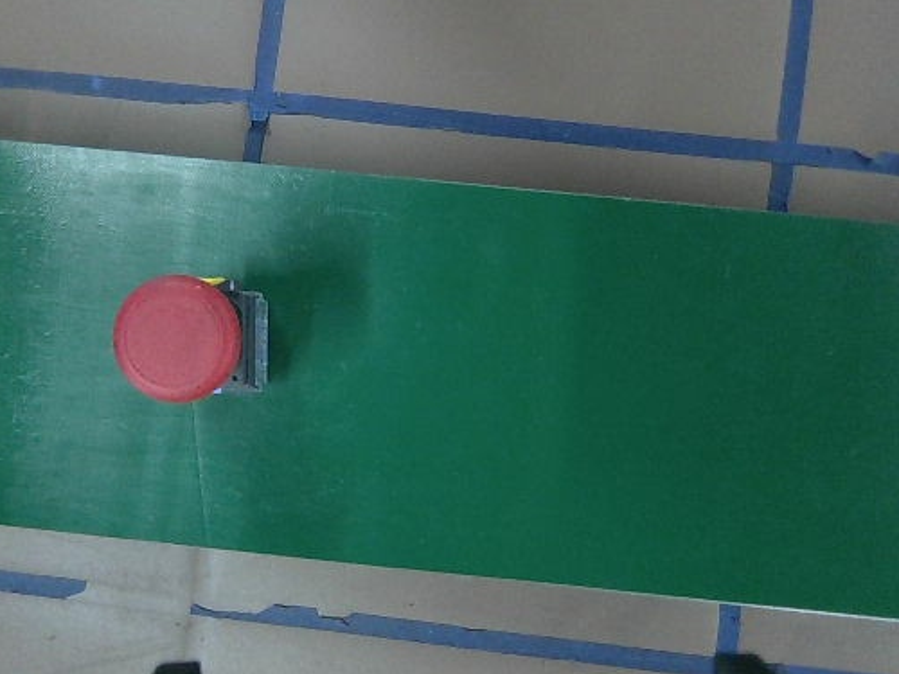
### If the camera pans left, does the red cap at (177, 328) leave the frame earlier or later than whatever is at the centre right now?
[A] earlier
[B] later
B

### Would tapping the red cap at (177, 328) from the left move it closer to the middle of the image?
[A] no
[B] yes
B

